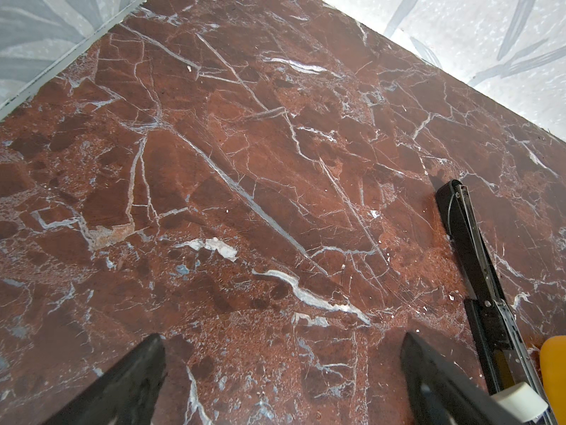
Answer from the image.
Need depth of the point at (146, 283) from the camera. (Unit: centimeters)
Close to 19.7 centimeters.
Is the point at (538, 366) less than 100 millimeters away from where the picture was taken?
nope
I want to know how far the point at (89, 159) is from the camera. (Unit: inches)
The depth is 8.7 inches.
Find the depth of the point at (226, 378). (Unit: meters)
Somewhere near 0.189 meters.
